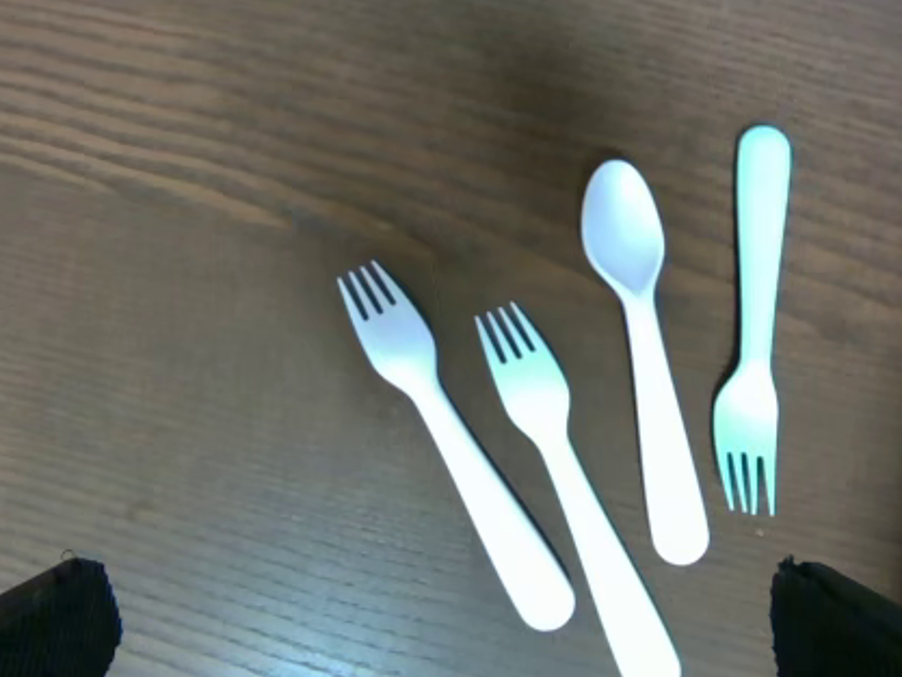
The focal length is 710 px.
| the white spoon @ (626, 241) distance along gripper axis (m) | 0.211 |
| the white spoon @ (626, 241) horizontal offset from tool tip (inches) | right: 3.1 |
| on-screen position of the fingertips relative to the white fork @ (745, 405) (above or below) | below |
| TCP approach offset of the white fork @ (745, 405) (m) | 0.170 |
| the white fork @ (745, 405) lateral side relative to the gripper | right |
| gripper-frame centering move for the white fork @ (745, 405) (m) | right: 0.124; down: 0.070 |
